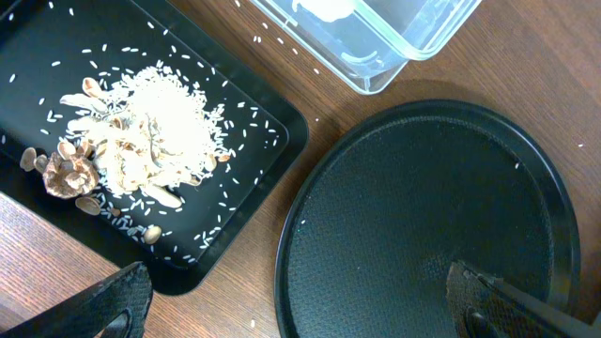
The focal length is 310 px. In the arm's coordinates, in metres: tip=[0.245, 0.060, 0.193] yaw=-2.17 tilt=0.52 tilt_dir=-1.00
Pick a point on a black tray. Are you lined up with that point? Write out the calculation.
Black tray: pixel (47, 34)
Where the gripper would land: (255, 212)
Gap right in the picture ~ -0.177 m
Gap up in the picture ~ 0.149 m
Picture right, in the arm's axes = (cos(yaw), sin(yaw)) = (cos(-2.17), sin(-2.17)) = (-0.564, -0.826)
Picture up, in the arm's axes = (-sin(yaw), cos(yaw)) = (0.826, -0.564)
Move = gap right * picture right + gap up * picture up = -0.177 * (-0.564, -0.826) + 0.149 * (0.826, -0.564) = (0.223, 0.062) m
Goal = tip + move = (0.245, 0.060) + (0.223, 0.062) = (0.468, 0.122) m
Length of the move = sqrt(0.223**2 + 0.062**2) = 0.231 m
Lined up (within 0.02 m)? 0.231 >= 0.02, so no
